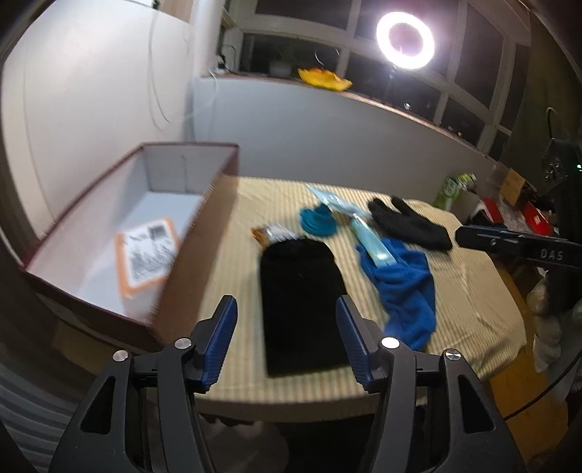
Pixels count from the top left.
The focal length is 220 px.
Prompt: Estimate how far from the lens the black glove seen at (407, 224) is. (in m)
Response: I'd say 0.389 metres.

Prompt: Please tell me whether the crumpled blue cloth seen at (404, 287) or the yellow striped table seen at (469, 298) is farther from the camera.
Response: It would be the yellow striped table.

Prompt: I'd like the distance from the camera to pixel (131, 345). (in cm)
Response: It's roughly 14.0 centimetres from the lens.

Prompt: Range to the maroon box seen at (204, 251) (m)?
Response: 0.221 metres.

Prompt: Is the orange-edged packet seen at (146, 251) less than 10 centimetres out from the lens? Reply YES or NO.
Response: NO

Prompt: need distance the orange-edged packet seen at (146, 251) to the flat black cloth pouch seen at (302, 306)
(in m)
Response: Estimated: 0.179 metres.

